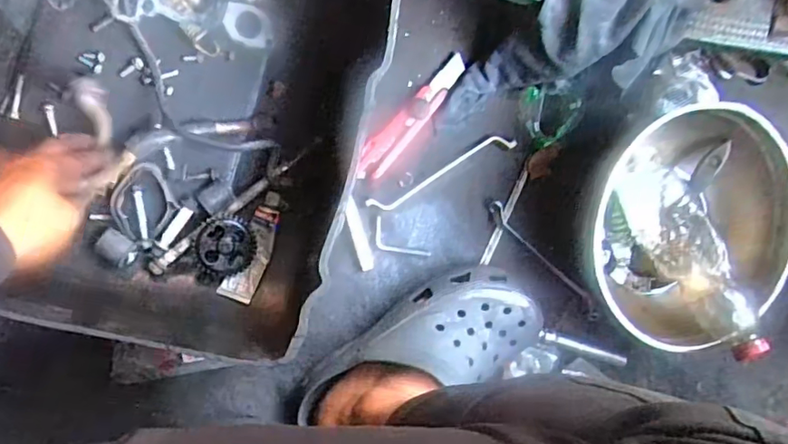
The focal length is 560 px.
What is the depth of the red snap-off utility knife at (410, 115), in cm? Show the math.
Opposite edges: (463, 59), (357, 178)
True size parallel to the image plane ≈ 17.1 cm
Size in pixels = √((463 - 357)² + (178 - 59)²) = 159 px
Distance = focal length × true size / size in pixels = 560 × 17.1 / 159 = 60.2 cm
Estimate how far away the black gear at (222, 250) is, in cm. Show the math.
Opposite edges: (194, 247), (257, 247)
True size parallel to the image plane ≈ 6.2 cm
Size in pixels = 257 - 194 = 63 px
Distance = focal length × true size / size in pixels = 560 × 6.2 / 63 = 55.1 cm
